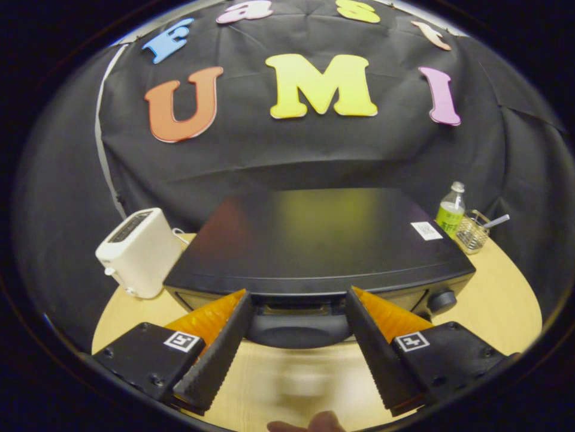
1. What's the camera's distance to the green label at (451, 210)? Use a full sentence.
The distance from the camera to the green label at (451, 210) is 31.8 cm.
2. What is the distance between the camera and the round knob at (442, 300)? Use a full sentence.
The round knob at (442, 300) has a depth from the camera of 13.1 cm.
3. Range to point (299, 245)? Use a full sentence.
The estimated depth of point (299, 245) from the camera is 19.9 cm.
4. Which object, point (169, 257) or point (440, 233), has more distance to the camera? Use a full sentence.
Checking point (169, 257) against point (440, 233), the farther from the camera turns out to be point (169, 257).
5. Let me know the depth of the toaster oven at (320, 246). Use a full sentence.
The toaster oven at (320, 246) appears at a camera distance of 19.4 cm.
6. Is distance camera to point (209, 211) smaller than 110 cm?
Yes
7. How far into the scene is point (223, 291), counting from the camera? Use a full sentence.
From the lens, point (223, 291) is about 15.0 cm away.
